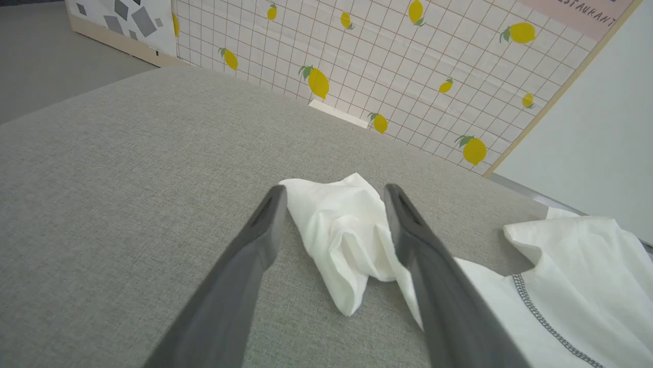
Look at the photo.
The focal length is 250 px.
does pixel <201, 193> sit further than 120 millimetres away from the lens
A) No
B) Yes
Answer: B
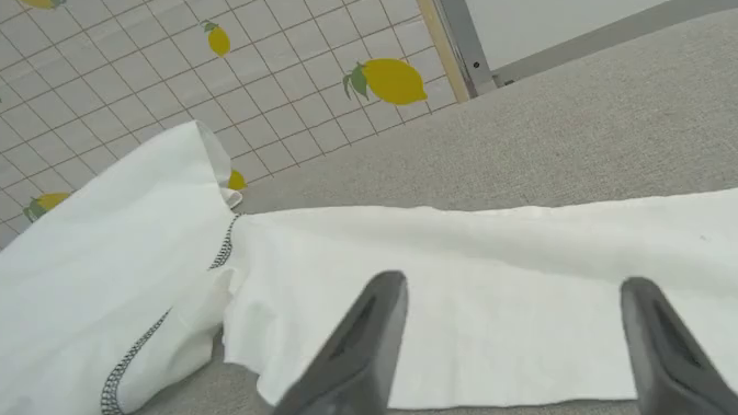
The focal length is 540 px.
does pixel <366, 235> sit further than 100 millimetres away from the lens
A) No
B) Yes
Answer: B
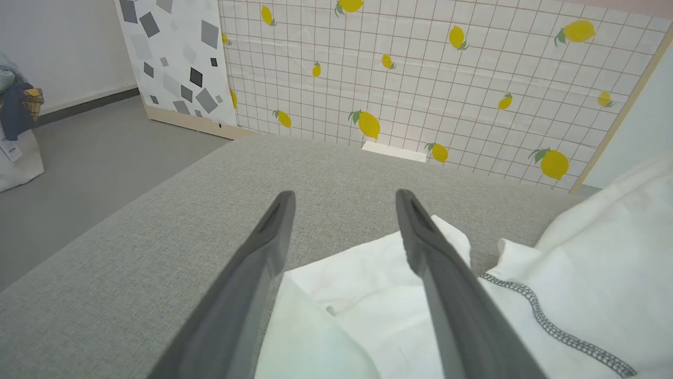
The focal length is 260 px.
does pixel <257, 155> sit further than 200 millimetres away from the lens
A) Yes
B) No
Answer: A
